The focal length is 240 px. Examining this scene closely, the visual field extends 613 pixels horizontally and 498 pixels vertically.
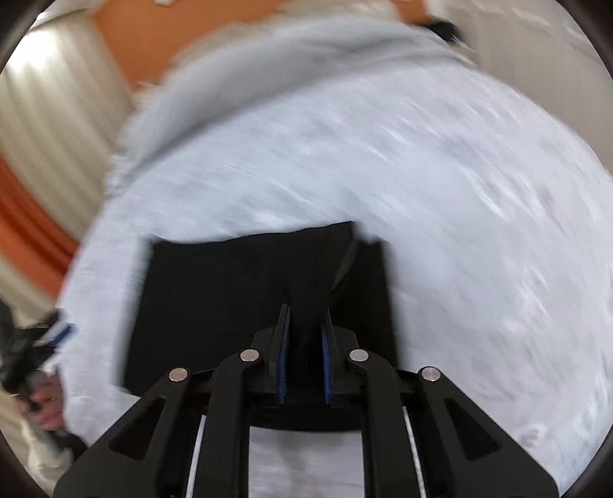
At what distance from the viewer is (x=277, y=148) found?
0.418m

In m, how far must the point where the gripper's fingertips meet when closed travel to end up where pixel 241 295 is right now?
0.108

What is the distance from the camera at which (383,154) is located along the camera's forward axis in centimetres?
31.3

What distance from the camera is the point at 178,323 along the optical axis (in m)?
0.223

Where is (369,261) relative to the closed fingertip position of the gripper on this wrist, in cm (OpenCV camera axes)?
(5.9, -2.5, 8.4)

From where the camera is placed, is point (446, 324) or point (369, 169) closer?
point (446, 324)

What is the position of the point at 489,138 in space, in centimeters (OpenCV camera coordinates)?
(30.3, -18.3, 26.6)

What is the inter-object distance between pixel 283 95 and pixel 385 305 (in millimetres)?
733

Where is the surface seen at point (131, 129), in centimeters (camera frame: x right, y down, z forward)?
(-73.2, -50.9, 70.3)

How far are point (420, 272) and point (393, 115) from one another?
0.333 m

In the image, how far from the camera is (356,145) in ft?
1.135

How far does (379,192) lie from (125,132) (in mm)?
1089

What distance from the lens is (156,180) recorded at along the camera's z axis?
594 millimetres

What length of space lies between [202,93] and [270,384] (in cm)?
89.8

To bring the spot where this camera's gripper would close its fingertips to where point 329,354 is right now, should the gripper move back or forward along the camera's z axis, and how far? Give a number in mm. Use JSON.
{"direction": "back", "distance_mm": 49}

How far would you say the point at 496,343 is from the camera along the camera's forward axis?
0.447ft

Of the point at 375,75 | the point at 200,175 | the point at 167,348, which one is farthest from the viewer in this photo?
the point at 375,75

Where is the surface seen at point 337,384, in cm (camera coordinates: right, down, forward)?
(1.1, 4.3, 6.6)

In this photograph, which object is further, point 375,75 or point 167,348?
point 375,75

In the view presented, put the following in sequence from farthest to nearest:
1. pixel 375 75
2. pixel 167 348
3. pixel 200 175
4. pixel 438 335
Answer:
pixel 375 75, pixel 200 175, pixel 167 348, pixel 438 335

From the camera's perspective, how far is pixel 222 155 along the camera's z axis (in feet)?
1.630

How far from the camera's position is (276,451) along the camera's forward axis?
145 mm

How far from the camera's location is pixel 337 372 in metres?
0.071

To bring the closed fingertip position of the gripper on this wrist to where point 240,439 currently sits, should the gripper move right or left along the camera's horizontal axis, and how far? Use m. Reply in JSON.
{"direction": "left", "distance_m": 0.017}

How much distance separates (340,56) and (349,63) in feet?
0.143

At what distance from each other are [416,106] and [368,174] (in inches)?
9.80

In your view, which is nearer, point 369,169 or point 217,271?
point 217,271
